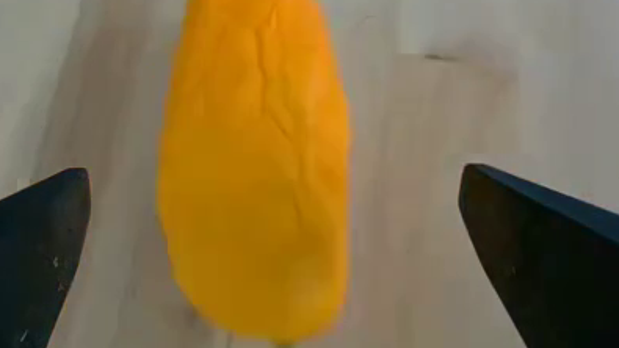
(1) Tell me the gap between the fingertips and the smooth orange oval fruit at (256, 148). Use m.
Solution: 0.019 m
